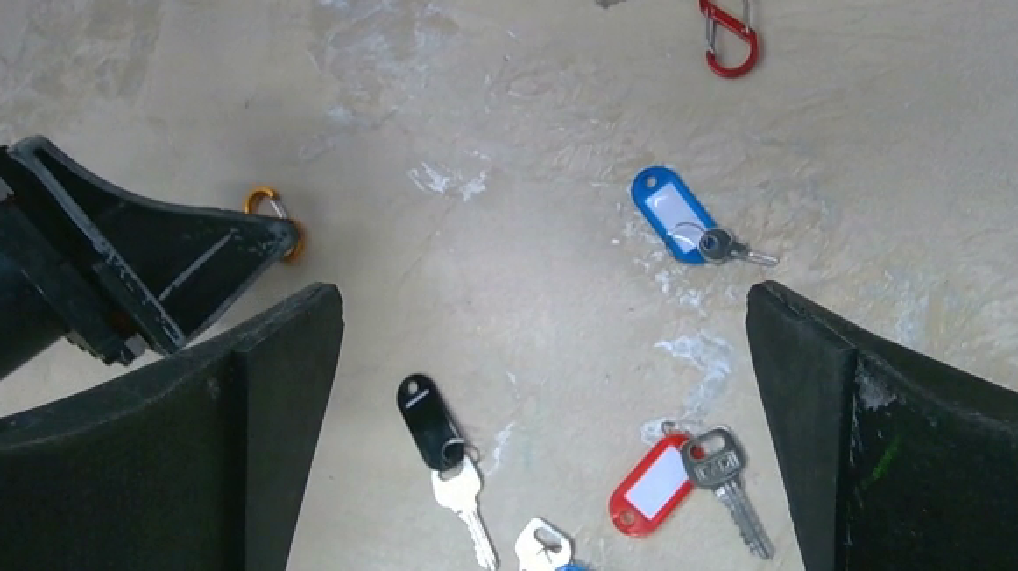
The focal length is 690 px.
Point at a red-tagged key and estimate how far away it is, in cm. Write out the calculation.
Pixel: (659, 484)
Endpoints: (617, 528), (680, 460)
Size in the image = √((680 - 617)² + (528 - 460)²) = 93 px
True size ≈ 4.0 cm
Depth = focal length × true size / size in the image = 690 × 4.0 / 93 = 29.7 cm
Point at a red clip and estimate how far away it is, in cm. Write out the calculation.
Pixel: (717, 16)
Endpoints: (707, 24), (748, 19)
Size in the image = √((748 - 707)² + (24 - 19)²) = 41 px
True size ≈ 1.8 cm
Depth = focal length × true size / size in the image = 690 × 1.8 / 41 = 30.3 cm
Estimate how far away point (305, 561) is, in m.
0.345
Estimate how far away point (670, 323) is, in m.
0.297
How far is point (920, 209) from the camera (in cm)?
26.8
